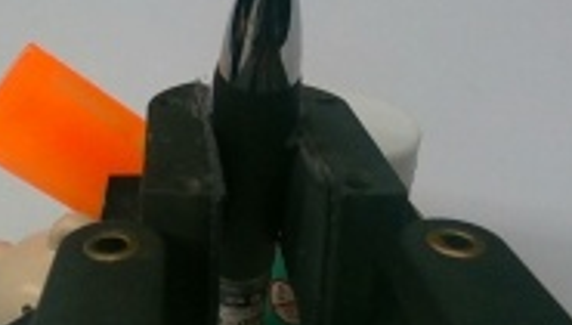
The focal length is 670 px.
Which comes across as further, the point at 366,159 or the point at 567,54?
the point at 567,54

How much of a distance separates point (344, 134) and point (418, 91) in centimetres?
16.2

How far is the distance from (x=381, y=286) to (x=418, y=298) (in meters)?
0.011

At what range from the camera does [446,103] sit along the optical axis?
0.803ft

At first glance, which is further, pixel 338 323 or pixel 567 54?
pixel 567 54

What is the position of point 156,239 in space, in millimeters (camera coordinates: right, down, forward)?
(-14, 8, 73)

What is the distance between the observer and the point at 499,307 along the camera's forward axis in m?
0.067

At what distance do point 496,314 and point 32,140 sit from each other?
0.297ft

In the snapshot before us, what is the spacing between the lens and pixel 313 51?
27.0 cm

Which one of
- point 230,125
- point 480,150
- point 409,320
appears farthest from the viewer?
point 480,150

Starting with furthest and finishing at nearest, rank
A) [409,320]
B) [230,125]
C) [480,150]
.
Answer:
[480,150]
[230,125]
[409,320]

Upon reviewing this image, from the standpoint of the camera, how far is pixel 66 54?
29.6 centimetres

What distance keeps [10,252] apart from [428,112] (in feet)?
0.557

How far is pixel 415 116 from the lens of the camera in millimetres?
244

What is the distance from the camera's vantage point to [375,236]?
0.264 ft

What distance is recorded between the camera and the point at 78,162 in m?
0.124

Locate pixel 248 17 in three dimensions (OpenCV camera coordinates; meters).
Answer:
(-0.005, -0.019, 0.086)

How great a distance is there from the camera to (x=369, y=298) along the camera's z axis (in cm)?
8.3

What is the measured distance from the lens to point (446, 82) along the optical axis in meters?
0.250

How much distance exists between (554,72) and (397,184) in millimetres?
184

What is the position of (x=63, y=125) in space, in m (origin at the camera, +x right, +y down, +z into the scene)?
(-0.043, -0.007, 0.125)
